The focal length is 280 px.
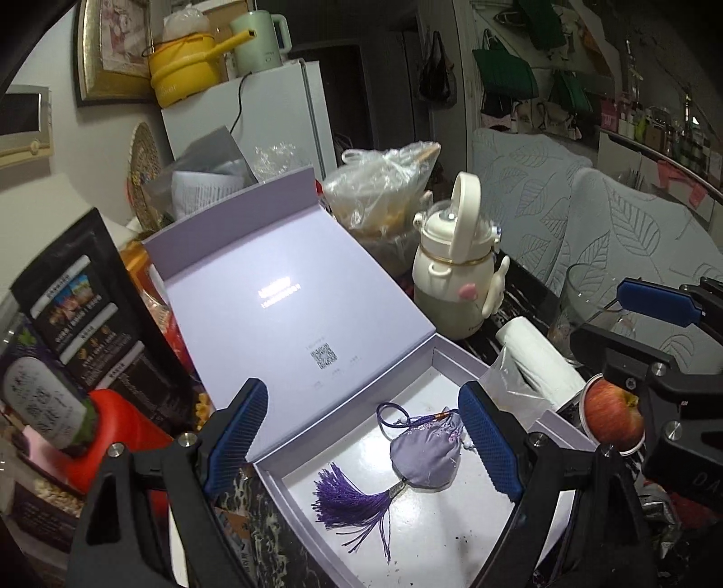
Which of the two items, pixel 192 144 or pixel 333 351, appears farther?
pixel 192 144

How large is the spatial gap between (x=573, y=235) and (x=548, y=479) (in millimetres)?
503

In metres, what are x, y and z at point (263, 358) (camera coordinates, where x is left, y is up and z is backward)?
(0.089, -0.049, -0.241)

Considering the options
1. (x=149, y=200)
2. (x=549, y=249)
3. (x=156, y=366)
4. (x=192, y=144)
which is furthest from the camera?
(x=549, y=249)

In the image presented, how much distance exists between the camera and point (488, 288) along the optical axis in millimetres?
277

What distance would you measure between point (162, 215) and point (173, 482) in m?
0.518

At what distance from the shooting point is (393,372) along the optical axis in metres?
0.261

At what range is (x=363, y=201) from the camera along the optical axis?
328 mm

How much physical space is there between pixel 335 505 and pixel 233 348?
0.575 feet

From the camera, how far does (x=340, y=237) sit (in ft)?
1.060

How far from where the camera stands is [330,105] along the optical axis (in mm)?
2854

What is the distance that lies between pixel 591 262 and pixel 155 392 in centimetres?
66.3

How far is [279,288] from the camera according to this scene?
279 mm

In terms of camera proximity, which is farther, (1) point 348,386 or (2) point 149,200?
(2) point 149,200

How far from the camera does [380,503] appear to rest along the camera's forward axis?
195 mm

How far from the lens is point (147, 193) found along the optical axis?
1.177 feet

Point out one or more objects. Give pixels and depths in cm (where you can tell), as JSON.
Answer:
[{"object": "red container", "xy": [120, 418]}, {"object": "purple tassel", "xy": [348, 498], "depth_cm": 20.6}, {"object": "white roll", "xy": [538, 358], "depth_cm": 26.9}, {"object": "open lavender box", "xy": [280, 471], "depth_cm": 22.2}, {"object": "lilac sachet pouch", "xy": [427, 455], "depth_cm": 20.9}]

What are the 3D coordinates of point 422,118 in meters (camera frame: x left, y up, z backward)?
(-0.633, 1.890, -2.294)
